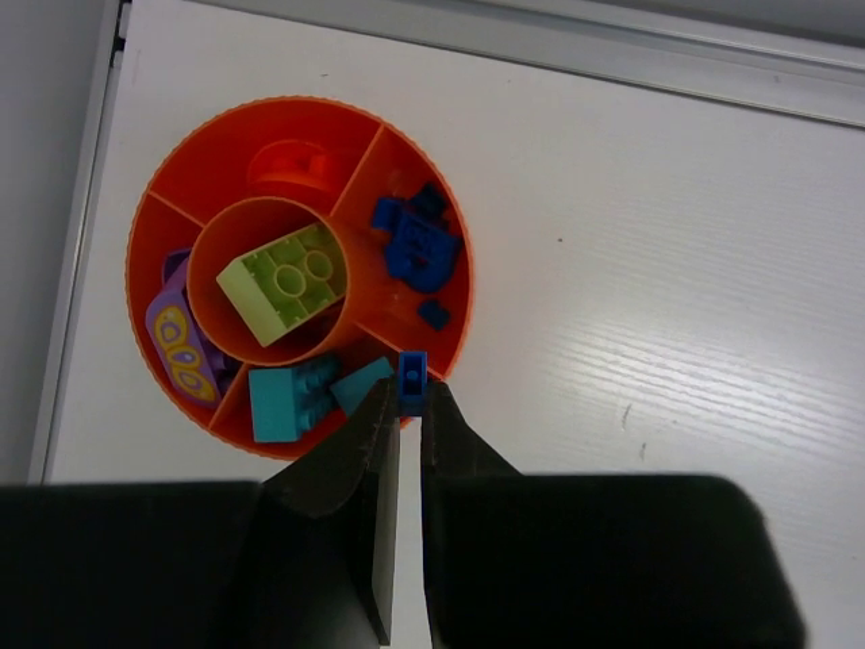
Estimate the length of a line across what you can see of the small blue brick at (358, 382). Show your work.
True size ≈ 3.1 cm
Endpoints: (337, 403), (384, 358)
Size in pixels = √((384 - 337)² + (403 - 358)²) = 65 px
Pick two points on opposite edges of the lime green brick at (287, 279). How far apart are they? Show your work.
True size ≈ 3.1 cm
Endpoints: (266, 245), (311, 315)
Size in pixels = √((311 - 266)² + (315 - 245)²) = 83 px
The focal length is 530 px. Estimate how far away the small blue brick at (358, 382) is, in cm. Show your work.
Depth = focal length · true size / size in pixels = 530 · 3.1 / 65 = 25.3 cm
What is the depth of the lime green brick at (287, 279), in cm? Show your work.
Depth = focal length · true size / size in pixels = 530 · 3.1 / 83 = 19.8 cm
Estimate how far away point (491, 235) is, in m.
0.299
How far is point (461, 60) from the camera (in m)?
0.295
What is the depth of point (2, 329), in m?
0.357
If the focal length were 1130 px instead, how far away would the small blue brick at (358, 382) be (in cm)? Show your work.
Depth = focal length · true size / size in pixels = 1130 · 3.1 / 65 = 53.9 cm
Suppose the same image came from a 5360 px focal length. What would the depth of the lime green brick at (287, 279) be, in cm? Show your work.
Depth = focal length · true size / size in pixels = 5360 · 3.1 / 83 = 200.2 cm
